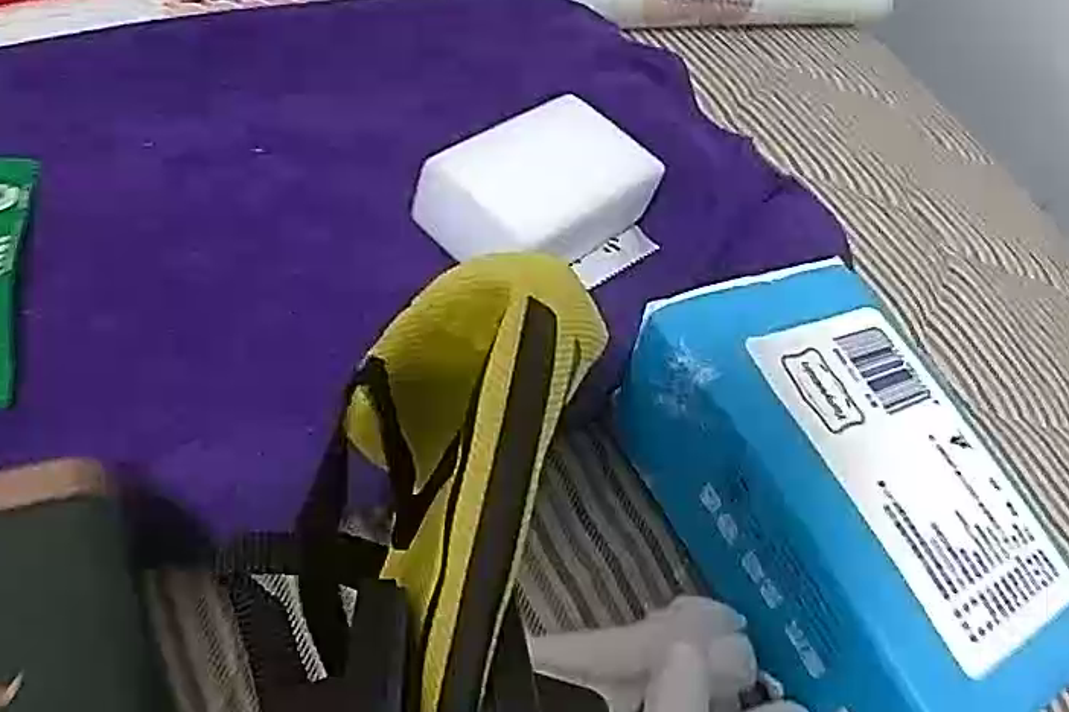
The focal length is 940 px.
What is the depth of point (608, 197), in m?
0.319
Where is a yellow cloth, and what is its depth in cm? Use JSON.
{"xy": [448, 352], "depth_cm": 13.7}
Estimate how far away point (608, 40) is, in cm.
38.8
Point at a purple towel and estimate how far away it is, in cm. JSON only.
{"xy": [220, 250], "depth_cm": 31.7}
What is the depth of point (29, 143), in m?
0.330
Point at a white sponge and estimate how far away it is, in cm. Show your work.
Pixel: (559, 181)
Edges: (504, 122), (571, 259)
Size in the image = √((571 - 504)² + (259 - 122)²) = 153 px
Physical size ≈ 5.4 cm
Depth = focal length · physical size / size in the image = 940 · 5.4 / 153 = 33.2 cm
